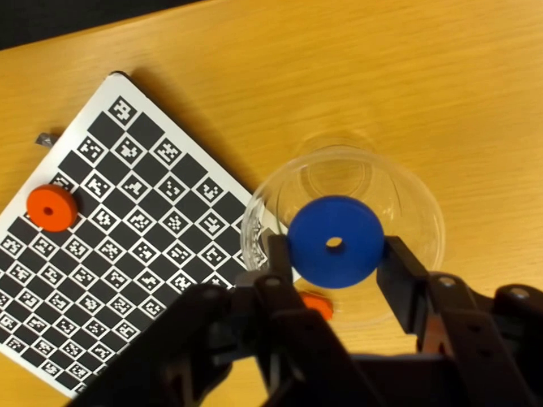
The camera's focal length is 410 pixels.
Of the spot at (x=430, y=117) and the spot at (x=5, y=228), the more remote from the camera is the spot at (x=5, y=228).
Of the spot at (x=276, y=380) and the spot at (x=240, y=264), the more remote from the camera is the spot at (x=240, y=264).
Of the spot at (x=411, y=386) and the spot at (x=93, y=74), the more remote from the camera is the spot at (x=93, y=74).
